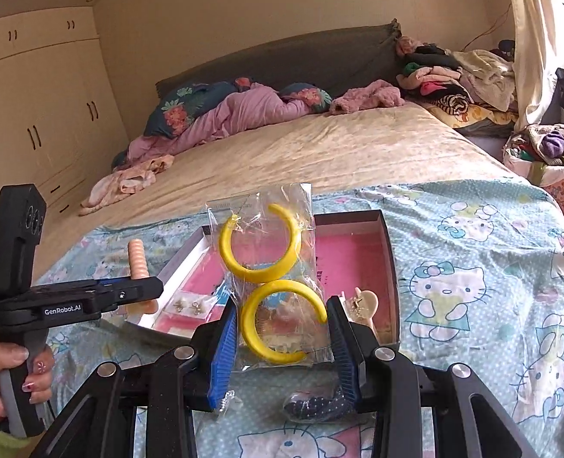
<question>How far is the spot at pixel column 295, row 338 from me, looking through this camera in mm? Digits only.</question>
<answer>112</answer>
<question>i need the depth for the spot at pixel column 378, row 236
Measure in mm. Digits only.</question>
<answer>363</answer>
<question>What distance is the spot at pixel column 69, row 130 from the camera at in mm? Digits only.</question>
<answer>1784</answer>
<question>Along the viewing direction, how far away is the spot at pixel column 498, row 187 in mm? Digits only.</question>
<answer>358</answer>
<question>Say whether the spot at pixel column 429, row 173 sits closer to the lens than the spot at pixel column 263, row 58 does.</question>
<answer>yes</answer>
